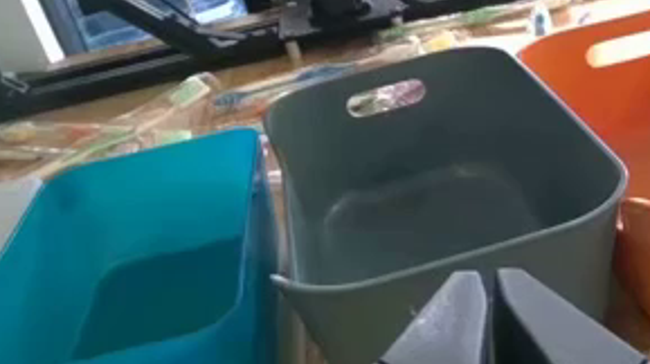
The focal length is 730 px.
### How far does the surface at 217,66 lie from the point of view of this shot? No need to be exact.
Around 767 mm.

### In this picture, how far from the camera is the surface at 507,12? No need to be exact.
Around 686 mm.

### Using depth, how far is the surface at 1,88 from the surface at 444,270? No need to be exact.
Around 638 mm.

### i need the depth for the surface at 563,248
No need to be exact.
Around 250 mm.

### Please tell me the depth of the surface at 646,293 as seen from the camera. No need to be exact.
Around 281 mm.

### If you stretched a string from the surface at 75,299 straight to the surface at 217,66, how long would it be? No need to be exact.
Around 385 mm.

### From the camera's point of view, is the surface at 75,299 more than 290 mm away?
Yes.

